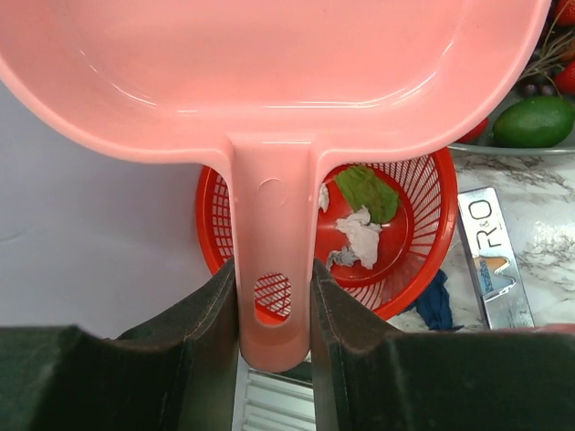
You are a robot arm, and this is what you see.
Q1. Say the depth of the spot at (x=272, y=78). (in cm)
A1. 12.4 centimetres

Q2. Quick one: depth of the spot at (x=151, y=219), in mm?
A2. 316 millimetres

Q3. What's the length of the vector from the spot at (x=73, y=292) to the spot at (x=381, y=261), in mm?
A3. 377 millimetres

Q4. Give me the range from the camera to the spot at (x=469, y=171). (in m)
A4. 0.494 metres

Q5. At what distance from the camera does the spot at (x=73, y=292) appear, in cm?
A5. 25.0 centimetres

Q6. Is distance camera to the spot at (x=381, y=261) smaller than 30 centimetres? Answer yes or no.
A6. no

